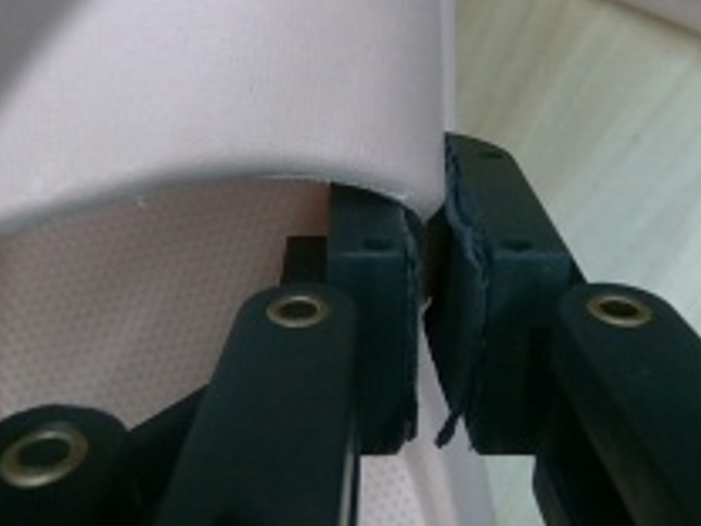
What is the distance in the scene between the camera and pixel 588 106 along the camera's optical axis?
14.07 inches

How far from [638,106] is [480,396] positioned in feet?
1.014

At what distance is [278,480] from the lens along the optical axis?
0.191ft

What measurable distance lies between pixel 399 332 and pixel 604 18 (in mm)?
324

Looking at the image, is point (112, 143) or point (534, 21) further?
point (534, 21)

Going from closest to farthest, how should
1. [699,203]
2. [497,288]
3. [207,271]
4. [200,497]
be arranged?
1. [200,497]
2. [497,288]
3. [207,271]
4. [699,203]

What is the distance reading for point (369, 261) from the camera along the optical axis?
0.087 m

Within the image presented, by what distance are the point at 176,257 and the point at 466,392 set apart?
114mm

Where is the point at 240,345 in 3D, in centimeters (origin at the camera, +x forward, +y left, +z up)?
(7.5, 1.1, -0.8)

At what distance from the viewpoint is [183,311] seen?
187mm

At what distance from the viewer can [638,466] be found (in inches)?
2.38

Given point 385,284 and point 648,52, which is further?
point 648,52

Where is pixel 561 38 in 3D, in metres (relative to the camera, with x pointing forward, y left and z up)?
(0.360, -0.106, 0.113)

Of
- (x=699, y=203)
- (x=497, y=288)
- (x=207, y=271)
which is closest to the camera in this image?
(x=497, y=288)

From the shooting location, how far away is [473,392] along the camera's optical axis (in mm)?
91

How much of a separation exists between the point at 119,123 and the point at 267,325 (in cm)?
3.4

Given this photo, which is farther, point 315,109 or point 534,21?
point 534,21

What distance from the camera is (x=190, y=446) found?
0.062 m

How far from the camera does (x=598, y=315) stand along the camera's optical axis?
7.8cm

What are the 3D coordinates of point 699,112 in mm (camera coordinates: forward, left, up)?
(354, -173, 74)

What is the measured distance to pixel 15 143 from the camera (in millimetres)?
92

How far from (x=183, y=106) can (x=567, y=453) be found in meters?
0.062

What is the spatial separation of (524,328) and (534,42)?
30.6 cm
